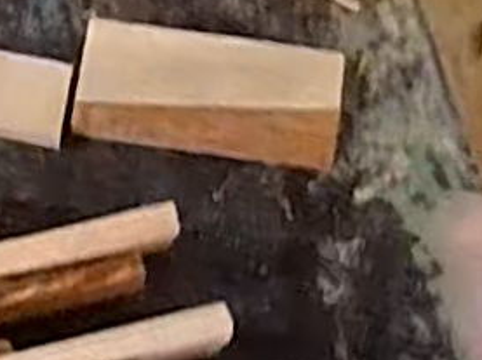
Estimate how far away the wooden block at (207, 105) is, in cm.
60.8
